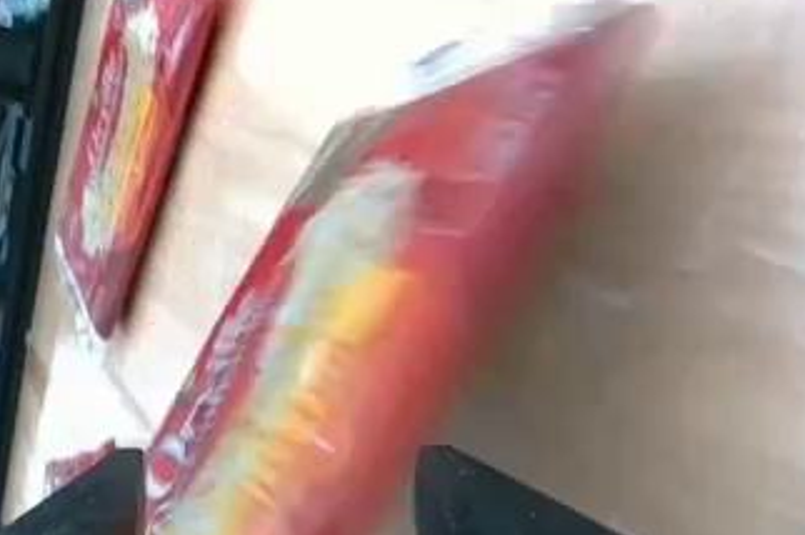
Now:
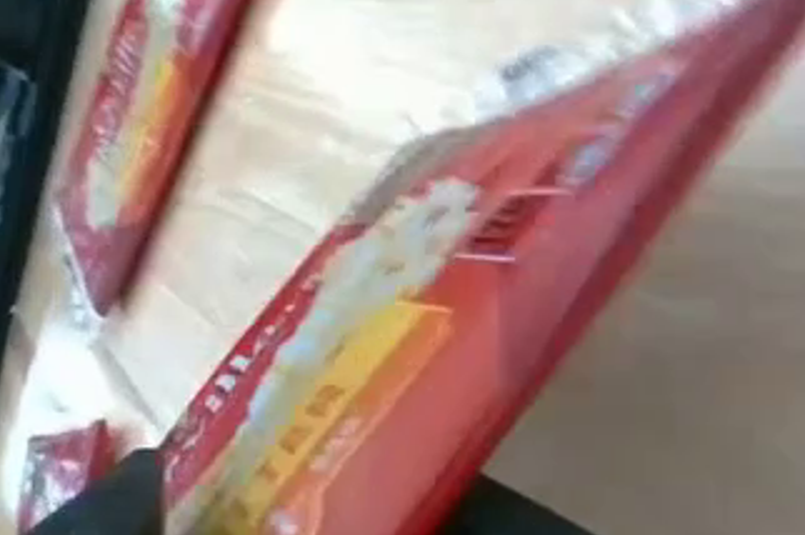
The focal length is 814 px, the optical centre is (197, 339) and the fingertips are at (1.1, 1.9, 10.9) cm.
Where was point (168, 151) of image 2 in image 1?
[153, 175]
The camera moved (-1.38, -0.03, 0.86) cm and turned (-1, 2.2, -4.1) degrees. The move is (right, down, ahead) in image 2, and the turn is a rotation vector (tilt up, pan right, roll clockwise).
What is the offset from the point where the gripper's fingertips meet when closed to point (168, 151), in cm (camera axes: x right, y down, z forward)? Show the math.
Match in image 1: (153, 175)
Lens distortion: small
Without the rotation = (153, 175) rotated by (1, -2.2, 4.1) degrees = (134, 156)
Shift in x = 134 − 168 = -34 px
Pixels from centre = 134 − 197 = -63 px
Depth = (focal length × move right − pixels from centre × move ahead) / shift = (814 × (-1.38) − (-63) × 0.86) / (-34) = (-1123.32 − (-54.18)) / (-34) = -1069.14 / (-34) = 31.4 cm
Right of the camera = (x − centre x) × depth / focal length = (168 − 197) × 31.4 / 814 = -1.1 cm
Down from the camera = (y − centre y) × depth / focal length = (151 − 339) × 31.4 / 814 = -7.3 cm
Offset = (right, down, depth) − fingertips = (-1.1, -7.3, 31.4) − (1.1, 1.9, 10.9) = (-2.2, -9.2, 20.5) cm
Between the fingers? no
